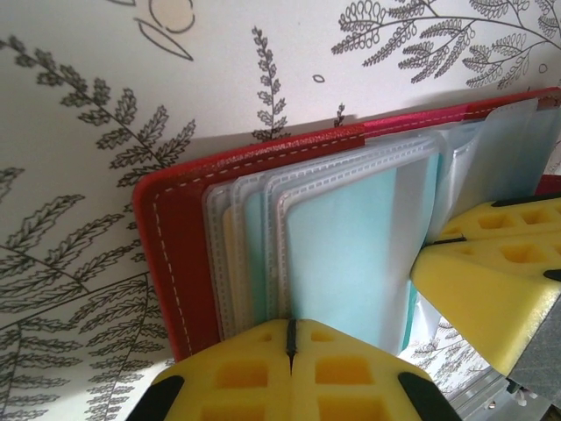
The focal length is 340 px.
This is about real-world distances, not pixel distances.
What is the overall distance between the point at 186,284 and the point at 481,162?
0.353ft

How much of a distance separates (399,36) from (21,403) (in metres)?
0.121

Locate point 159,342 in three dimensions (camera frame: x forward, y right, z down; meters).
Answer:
(0.087, -0.032, 0.034)

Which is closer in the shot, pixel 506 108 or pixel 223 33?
pixel 223 33

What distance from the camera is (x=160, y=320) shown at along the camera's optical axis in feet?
0.275

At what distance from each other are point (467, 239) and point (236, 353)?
86 millimetres

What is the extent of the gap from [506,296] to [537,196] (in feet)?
0.178

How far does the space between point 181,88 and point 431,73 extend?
70 millimetres

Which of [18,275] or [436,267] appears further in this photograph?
[436,267]

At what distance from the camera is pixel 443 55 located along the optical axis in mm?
94

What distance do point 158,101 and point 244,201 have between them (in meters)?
0.025

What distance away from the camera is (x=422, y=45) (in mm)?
89

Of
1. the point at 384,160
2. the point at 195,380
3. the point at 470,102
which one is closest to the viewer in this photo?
the point at 195,380

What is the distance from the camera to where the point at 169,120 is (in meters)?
0.064

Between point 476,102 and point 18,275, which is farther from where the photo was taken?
point 476,102

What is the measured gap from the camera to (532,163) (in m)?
0.142

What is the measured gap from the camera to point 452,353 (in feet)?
0.723

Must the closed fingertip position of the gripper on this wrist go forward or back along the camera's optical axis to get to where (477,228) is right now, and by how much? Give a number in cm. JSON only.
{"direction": "forward", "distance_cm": 2.5}

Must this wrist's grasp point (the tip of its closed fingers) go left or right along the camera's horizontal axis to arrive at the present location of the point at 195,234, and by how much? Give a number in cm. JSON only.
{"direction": "left", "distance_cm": 2.1}

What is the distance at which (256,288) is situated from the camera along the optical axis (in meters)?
0.084

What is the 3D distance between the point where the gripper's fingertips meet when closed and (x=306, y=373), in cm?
3.1

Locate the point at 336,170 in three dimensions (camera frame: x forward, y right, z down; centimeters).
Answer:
(8.1, 1.3, -1.0)

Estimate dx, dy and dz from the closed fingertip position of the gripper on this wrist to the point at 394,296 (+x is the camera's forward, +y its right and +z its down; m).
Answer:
(0.027, 0.037, -0.004)

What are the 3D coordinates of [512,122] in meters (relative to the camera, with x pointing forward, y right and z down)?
(0.120, 0.081, -0.031)

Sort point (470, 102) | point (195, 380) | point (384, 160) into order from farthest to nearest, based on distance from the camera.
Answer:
point (470, 102) > point (384, 160) > point (195, 380)

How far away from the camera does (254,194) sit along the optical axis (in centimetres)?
7.2

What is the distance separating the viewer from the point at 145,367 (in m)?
0.088
